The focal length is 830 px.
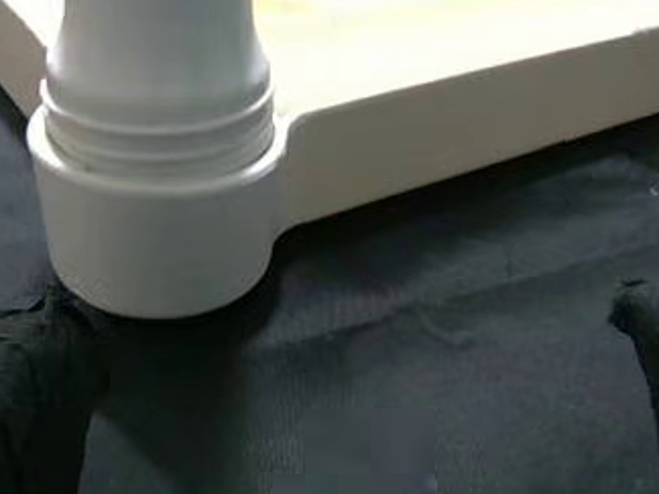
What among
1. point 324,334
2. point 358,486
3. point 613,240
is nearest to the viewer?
point 358,486

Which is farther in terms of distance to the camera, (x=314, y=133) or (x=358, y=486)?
(x=314, y=133)

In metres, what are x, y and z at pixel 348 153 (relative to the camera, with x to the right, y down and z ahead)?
(0.005, -0.023, 0.206)

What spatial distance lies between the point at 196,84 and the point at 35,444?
93mm

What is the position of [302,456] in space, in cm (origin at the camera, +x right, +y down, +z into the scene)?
(-0.5, 3.9, 15.5)

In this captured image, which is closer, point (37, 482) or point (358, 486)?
point (37, 482)

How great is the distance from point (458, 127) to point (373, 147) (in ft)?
0.09

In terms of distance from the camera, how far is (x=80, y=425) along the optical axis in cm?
9.2

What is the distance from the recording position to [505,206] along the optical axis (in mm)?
234

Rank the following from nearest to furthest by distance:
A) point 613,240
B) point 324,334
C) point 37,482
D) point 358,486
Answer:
point 37,482
point 358,486
point 324,334
point 613,240

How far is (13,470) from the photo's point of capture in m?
0.07

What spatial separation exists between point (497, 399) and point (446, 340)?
0.02 metres

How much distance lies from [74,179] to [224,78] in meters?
0.04

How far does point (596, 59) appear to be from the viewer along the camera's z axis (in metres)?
0.24

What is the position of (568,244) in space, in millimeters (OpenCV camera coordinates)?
(63, 0, 221)

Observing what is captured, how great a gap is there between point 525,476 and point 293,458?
0.04m

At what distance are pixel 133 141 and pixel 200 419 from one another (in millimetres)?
55

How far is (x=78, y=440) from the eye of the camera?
0.09m

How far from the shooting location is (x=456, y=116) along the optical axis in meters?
0.22

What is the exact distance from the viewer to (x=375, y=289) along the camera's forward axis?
7.78 inches

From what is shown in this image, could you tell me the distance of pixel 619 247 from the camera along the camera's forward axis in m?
0.22

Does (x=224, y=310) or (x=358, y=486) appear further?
(x=224, y=310)

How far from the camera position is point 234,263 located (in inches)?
7.05
